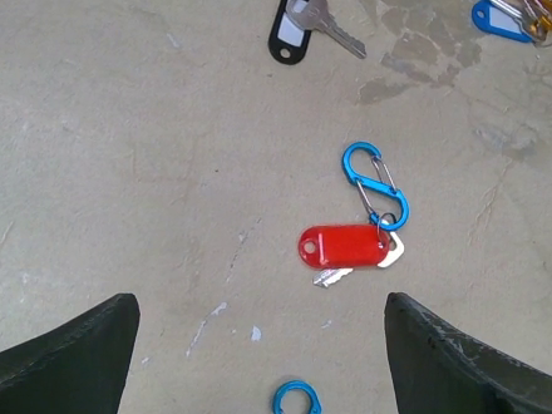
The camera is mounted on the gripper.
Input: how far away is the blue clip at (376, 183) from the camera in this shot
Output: 26.3 cm
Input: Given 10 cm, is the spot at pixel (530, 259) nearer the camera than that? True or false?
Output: False
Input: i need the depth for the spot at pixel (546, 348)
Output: 27.4 cm
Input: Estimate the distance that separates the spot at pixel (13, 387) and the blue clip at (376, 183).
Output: 21.3 cm
